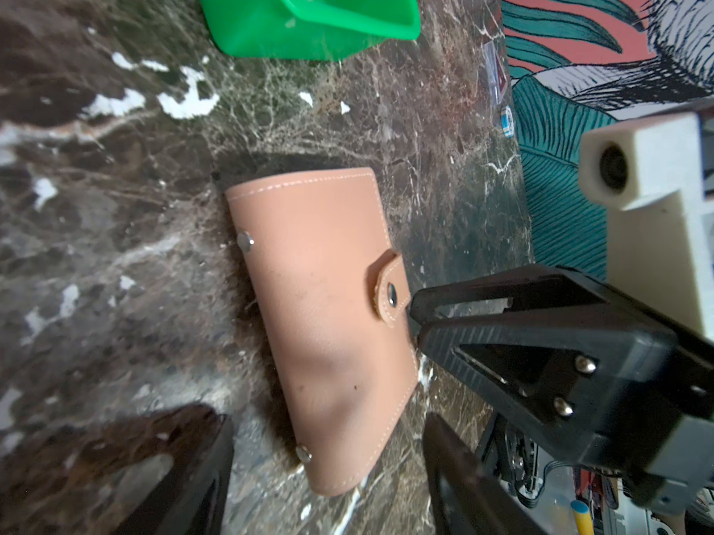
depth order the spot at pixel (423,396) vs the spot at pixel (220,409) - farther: the spot at pixel (423,396)
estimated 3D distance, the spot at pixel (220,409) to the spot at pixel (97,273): 5 cm
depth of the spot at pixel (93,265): 7 cm
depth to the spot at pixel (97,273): 7 cm
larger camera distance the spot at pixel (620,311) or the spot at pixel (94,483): the spot at pixel (620,311)
